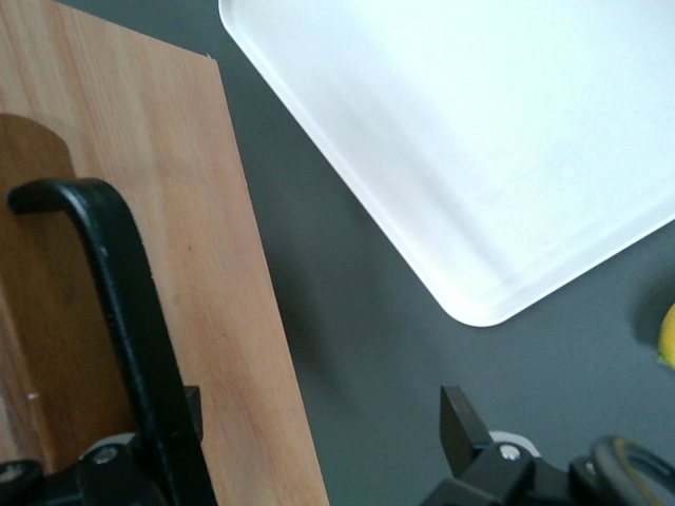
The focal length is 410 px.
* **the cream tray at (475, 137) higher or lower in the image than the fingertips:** higher
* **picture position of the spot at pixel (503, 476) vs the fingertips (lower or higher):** lower
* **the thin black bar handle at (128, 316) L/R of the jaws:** left
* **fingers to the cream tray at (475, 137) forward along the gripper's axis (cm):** 16.6
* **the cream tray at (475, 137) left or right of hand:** right
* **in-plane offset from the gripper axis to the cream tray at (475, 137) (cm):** right 10.8 and up 12.0
